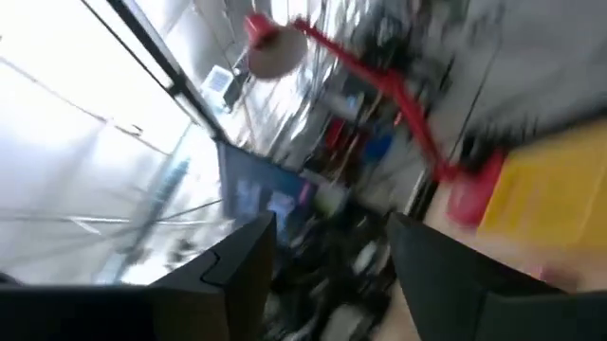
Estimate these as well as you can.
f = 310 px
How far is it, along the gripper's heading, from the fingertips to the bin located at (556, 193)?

249 mm

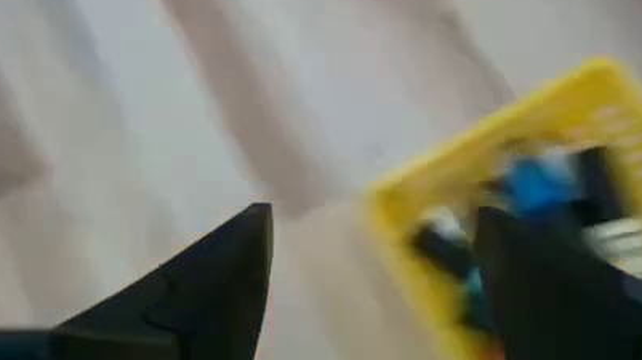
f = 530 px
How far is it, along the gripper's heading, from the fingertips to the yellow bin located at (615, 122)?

105 mm

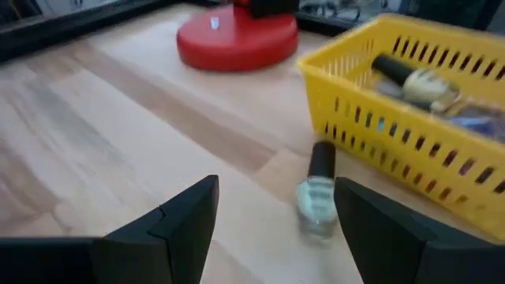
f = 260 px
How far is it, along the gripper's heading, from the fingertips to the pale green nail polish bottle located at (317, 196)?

27 mm

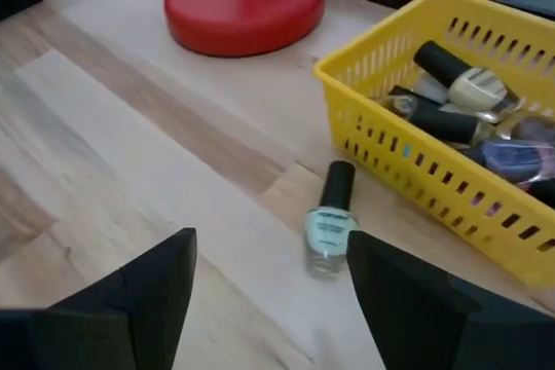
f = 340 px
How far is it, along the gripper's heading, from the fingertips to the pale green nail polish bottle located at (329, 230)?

53 mm

